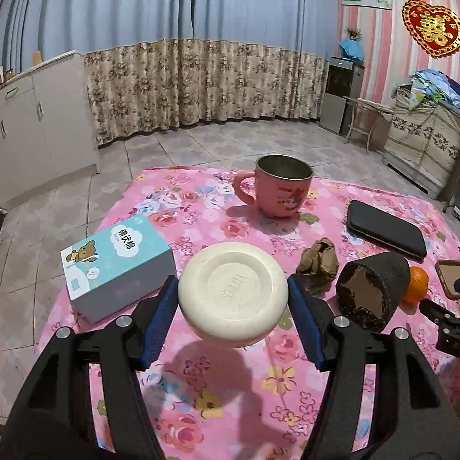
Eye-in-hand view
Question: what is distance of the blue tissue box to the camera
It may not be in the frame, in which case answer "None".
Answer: 17.6 cm.

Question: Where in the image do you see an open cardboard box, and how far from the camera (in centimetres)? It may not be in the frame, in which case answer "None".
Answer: None

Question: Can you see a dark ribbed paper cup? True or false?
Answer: True.

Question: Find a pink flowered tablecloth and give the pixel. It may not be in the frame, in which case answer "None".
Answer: 232,389

